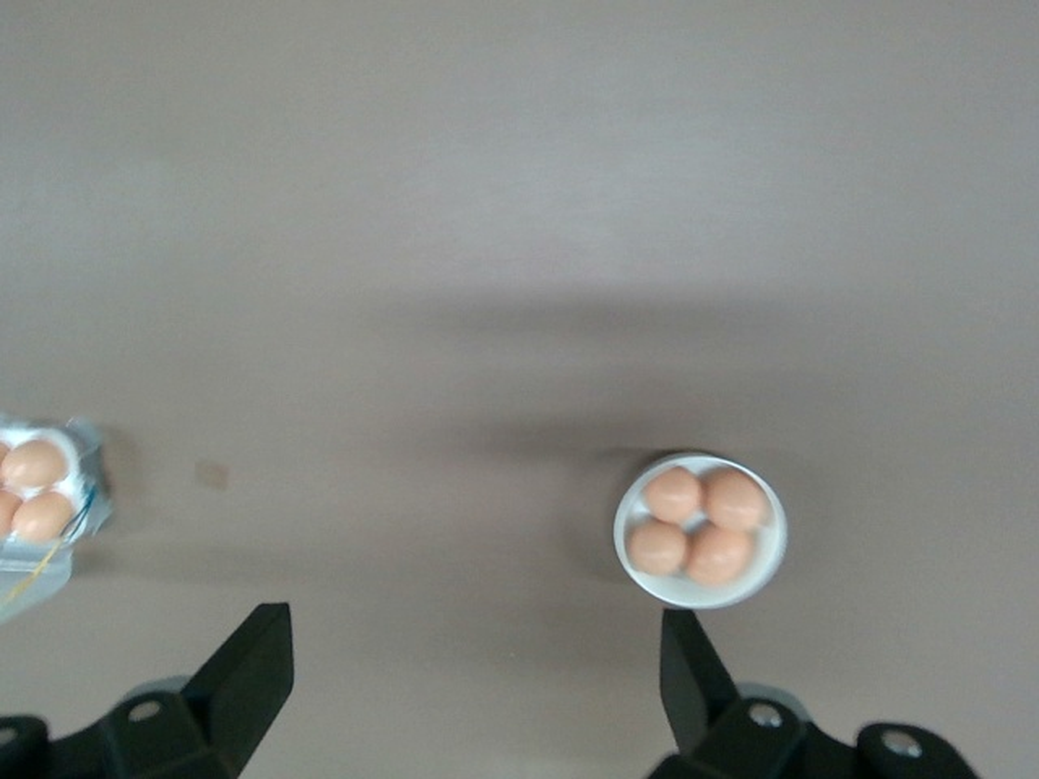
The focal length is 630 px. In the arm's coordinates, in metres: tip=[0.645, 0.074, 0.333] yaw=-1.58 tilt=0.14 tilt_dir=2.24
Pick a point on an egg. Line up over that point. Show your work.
Egg: pixel (672, 494)
Going straight down, the gripper lands at: (551, 382)
Gap right in the image ≈ 0.089 m
Gap up in the image ≈ -0.070 m
Image right, in the arm's axes = (cos(yaw), sin(yaw)) = (cos(-1.58), sin(-1.58)) = (-0.009, -1.000)
Image up, in the arm's axes = (-sin(yaw), cos(yaw)) = (1.000, -0.009)
Move = gap right · image right + gap up · image up = 0.089 · (-0.009, -1.000) + (-0.070) · (1.000, -0.009) = (-0.071, -0.088) m
New position = tip + move = (0.645, 0.074) + (-0.071, -0.088) = (0.574, -0.014) m
Length of the move = √((-0.071)² + (-0.088)²) = 0.113 m
Already lined up (within 0.02 m)? 0.113 ≥ 0.02, so no
